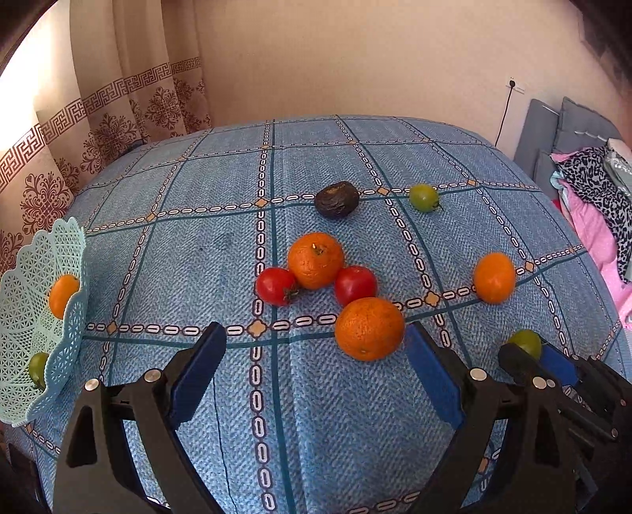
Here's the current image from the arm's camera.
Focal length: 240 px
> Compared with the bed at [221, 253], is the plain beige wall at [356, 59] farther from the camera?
yes
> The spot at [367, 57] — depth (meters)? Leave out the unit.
0.727
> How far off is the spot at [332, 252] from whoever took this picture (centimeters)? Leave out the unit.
15.5
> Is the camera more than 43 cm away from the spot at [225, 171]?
no
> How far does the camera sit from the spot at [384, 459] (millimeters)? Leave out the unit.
96
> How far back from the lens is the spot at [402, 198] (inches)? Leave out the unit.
9.3
